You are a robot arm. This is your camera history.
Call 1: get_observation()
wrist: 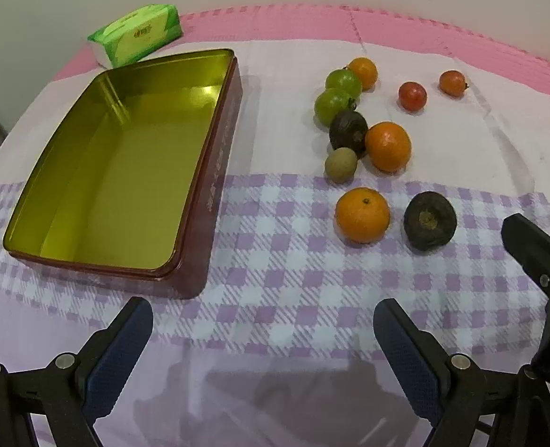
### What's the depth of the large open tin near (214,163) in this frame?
Approximately 196 mm.

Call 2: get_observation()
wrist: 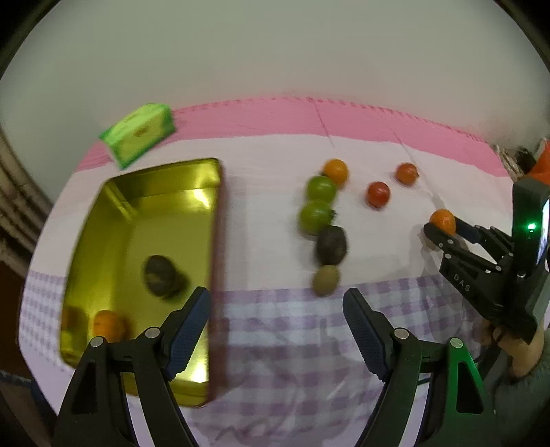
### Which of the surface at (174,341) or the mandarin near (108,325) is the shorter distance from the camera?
The surface at (174,341).

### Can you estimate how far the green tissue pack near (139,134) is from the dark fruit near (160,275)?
Approximately 268 mm.

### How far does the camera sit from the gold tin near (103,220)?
Approximately 203 mm.

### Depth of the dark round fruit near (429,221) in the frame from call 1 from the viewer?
Approximately 176 mm.

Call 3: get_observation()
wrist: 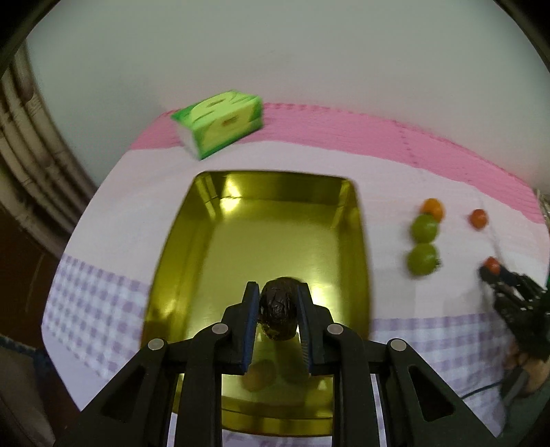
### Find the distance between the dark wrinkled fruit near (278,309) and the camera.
Approximately 115 mm.

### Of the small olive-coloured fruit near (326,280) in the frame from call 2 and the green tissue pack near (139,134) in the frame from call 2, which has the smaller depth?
The small olive-coloured fruit.

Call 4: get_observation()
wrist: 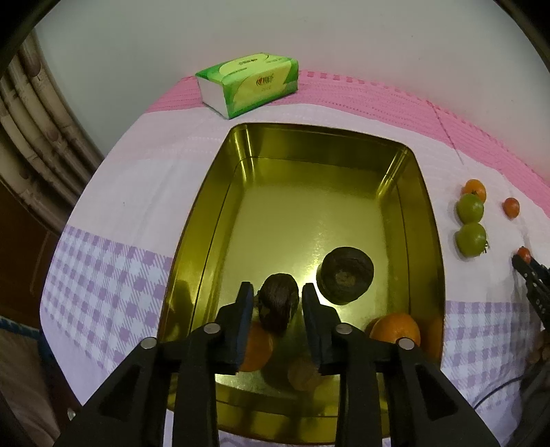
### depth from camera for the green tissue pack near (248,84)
Approximately 230 mm.

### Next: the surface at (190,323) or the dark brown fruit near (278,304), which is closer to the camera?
The dark brown fruit near (278,304).

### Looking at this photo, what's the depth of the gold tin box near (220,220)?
Approximately 183 mm.

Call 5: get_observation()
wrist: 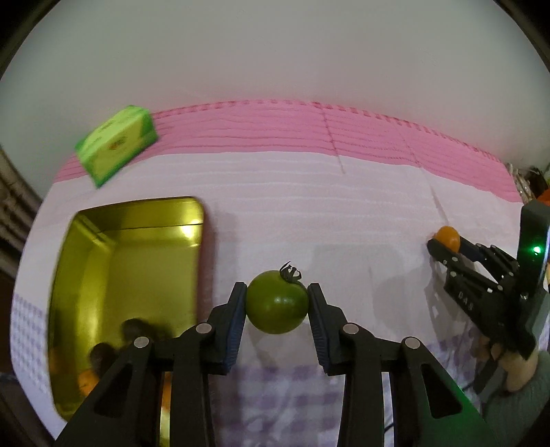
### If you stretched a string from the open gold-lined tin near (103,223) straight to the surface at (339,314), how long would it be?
Approximately 249 mm.

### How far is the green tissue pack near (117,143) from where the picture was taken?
Approximately 225 mm.

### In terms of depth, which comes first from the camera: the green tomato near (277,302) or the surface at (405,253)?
The green tomato near (277,302).

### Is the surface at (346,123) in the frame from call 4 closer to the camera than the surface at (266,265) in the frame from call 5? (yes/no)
No.

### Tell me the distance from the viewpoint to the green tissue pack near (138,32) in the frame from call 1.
Approximately 327 mm.

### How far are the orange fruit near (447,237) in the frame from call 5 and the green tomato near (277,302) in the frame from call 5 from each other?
Approximately 210 mm.

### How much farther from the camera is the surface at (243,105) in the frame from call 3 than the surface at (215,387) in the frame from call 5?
155 mm.

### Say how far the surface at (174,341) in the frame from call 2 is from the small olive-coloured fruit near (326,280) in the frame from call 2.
Approximately 131 mm.

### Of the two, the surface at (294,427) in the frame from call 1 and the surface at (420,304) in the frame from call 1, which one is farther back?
The surface at (420,304) in the frame from call 1.

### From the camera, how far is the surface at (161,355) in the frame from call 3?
Approximately 61 mm.

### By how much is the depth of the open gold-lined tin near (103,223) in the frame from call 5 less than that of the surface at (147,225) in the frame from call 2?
43 mm.

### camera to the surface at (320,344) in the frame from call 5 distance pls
Approximately 77 mm.

